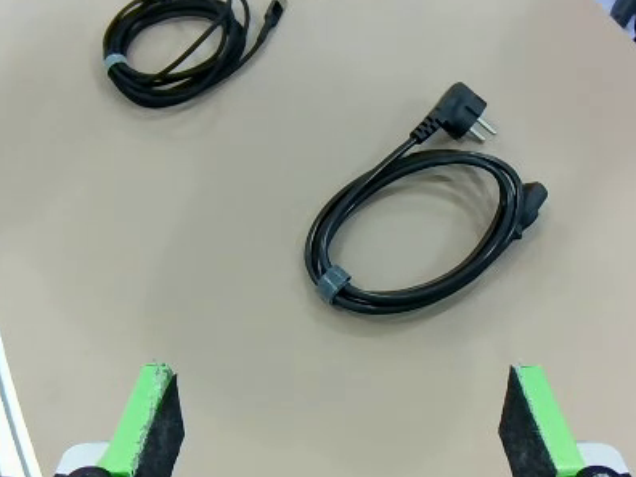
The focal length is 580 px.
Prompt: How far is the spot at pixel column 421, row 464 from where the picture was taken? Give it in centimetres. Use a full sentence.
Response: The spot at pixel column 421, row 464 is at a depth of 32.7 cm.

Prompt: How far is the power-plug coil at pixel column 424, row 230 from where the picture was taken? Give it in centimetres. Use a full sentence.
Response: The power-plug coil at pixel column 424, row 230 is at a depth of 39.5 cm.

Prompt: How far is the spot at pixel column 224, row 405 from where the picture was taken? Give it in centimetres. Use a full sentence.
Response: The spot at pixel column 224, row 405 is at a depth of 34.3 cm.

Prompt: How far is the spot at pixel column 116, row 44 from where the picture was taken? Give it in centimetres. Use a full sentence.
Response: The spot at pixel column 116, row 44 is at a depth of 45.3 cm.

